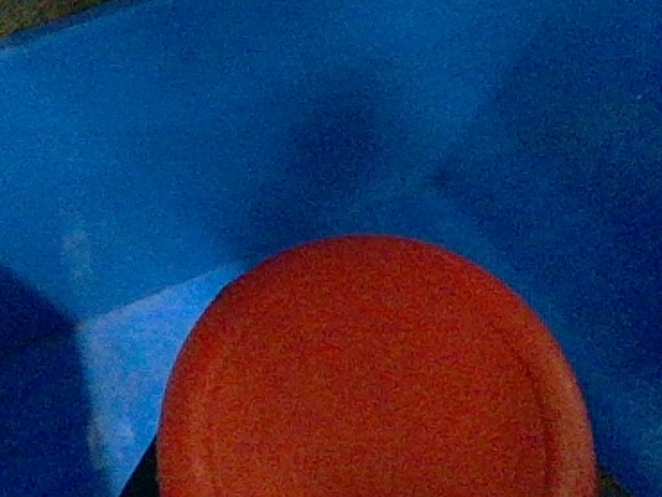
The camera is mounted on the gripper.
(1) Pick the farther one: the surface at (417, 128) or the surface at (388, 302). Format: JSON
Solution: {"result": "surface at (417, 128)"}
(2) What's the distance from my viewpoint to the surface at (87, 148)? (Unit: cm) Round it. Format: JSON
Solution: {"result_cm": 31}
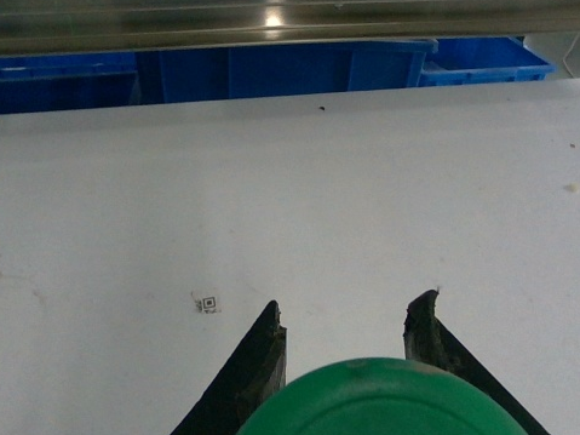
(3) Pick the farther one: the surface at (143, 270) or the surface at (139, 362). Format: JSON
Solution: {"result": "surface at (143, 270)"}
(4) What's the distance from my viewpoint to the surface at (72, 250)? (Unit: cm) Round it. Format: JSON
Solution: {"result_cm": 35}
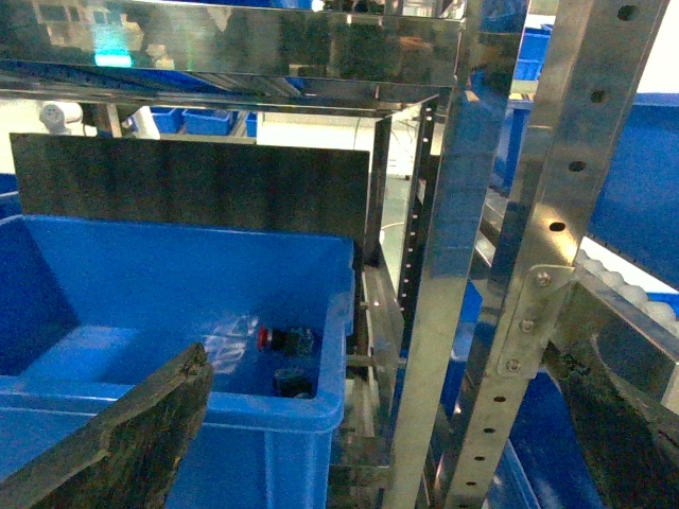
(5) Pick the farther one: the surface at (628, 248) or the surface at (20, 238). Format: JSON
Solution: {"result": "surface at (20, 238)"}
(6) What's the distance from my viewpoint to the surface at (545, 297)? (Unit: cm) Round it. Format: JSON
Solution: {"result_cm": 36}
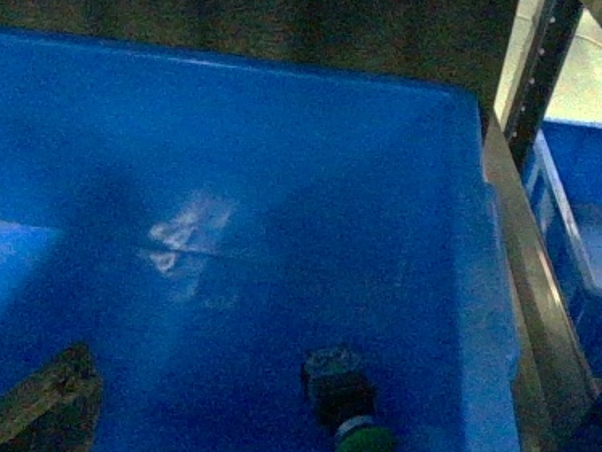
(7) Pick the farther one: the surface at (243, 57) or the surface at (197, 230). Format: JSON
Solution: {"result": "surface at (197, 230)"}
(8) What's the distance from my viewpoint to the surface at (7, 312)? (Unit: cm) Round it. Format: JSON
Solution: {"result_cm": 46}
